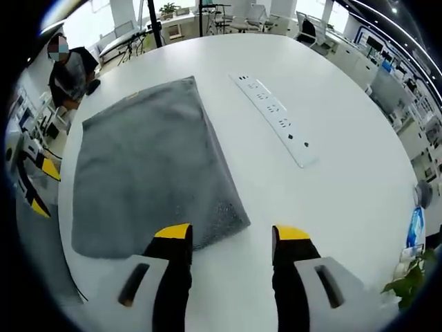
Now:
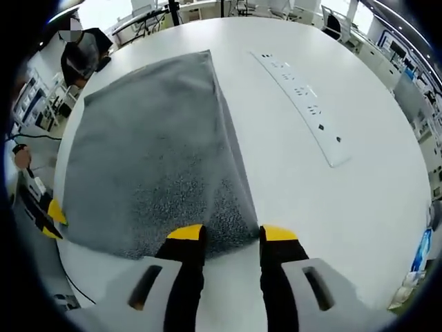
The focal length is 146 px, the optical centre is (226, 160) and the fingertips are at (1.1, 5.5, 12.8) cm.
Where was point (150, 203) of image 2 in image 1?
[153, 214]
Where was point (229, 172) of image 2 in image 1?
[220, 182]
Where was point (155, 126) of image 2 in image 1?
[153, 149]
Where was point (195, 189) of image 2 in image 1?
[193, 200]
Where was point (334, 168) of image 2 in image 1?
[304, 168]
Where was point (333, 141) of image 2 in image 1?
[302, 146]
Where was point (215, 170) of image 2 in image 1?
[209, 184]
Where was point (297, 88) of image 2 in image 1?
[269, 106]
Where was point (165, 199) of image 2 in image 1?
[167, 210]
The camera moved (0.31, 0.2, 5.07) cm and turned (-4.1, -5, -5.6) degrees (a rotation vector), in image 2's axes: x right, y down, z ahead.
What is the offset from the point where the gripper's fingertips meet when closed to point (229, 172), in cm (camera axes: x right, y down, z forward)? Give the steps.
Same point in image 1: (220, 182)
Lens distortion: small
With the camera's turn undone = (220, 182) rotated by (4.1, 5, 5.6) degrees = (231, 171)
Disparity in x = 231 − 229 = 2 px, too small to triangulate
Depth ≈ 14.6 cm
Right of the camera = (x − centre x) × depth ÷ focal length = (229 − 226) × 14.6 ÷ 146 = 0.3 cm
Down from the camera = (y − centre y) × depth ÷ focal length = (172 − 160) × 14.6 ÷ 146 = 1.2 cm
Offset = (right, down, depth) − fingertips = (0.3, 1.2, 14.6) − (1.1, 5.5, 12.8) = (-0.8, -4.3, 1.8) cm
If I closed now, would that point be between the fingertips? no
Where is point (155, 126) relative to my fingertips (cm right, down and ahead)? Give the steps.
Same point in image 1: (153, 149)
Lens distortion: too large to triangulate
Depth ≈ 18.0 cm
Right of the camera ≈ -9.8 cm
Down from the camera ≈ -4.6 cm
Offset = (right, down, depth) − fingertips = (-9.8, -4.6, 18.0) − (1.1, 5.5, 12.8) = (-10.9, -10.1, 5.2) cm
If I closed now, would that point be between the fingertips? no
